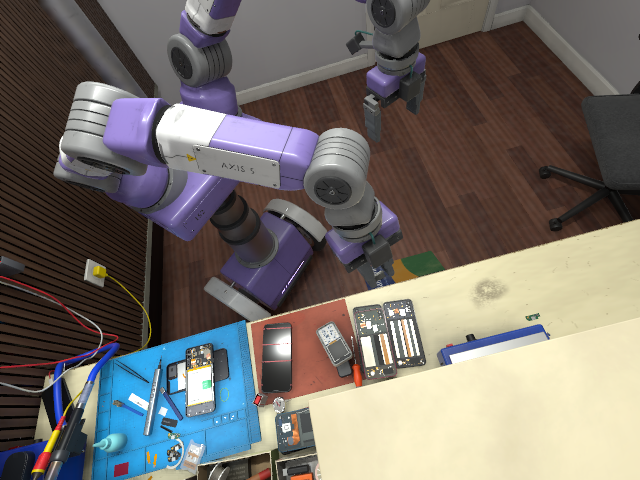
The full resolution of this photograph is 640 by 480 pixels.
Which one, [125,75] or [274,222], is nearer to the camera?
[125,75]

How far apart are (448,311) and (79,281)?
1191 millimetres

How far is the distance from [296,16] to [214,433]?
2207 millimetres

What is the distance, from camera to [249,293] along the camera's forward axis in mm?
1462

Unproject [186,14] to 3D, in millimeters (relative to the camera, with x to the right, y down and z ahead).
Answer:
(-281, -475, 688)

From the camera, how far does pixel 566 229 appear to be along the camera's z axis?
1.60 m

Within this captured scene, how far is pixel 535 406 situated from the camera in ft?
1.25

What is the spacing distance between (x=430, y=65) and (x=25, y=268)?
97.30 inches

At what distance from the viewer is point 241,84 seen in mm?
2308

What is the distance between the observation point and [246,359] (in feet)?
2.73

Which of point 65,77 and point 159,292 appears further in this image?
point 159,292

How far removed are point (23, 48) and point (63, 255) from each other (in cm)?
75.9

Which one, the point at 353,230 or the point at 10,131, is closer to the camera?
the point at 353,230

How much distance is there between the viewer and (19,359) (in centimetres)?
85.7

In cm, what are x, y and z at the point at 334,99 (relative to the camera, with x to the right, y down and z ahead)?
(10.2, -98.5, 228.8)

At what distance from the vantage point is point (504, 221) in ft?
5.48

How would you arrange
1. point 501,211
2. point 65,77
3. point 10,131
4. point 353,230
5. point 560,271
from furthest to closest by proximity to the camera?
point 501,211
point 65,77
point 10,131
point 560,271
point 353,230

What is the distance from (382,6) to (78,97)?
15.96 inches

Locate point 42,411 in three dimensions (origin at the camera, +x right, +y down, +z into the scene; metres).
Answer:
(-0.737, 0.455, 0.867)

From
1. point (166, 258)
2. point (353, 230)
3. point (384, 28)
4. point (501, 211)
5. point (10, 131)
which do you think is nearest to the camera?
point (353, 230)

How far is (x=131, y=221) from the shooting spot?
4.917 feet

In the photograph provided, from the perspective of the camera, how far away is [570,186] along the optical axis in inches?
66.78

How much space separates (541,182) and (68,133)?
6.581ft
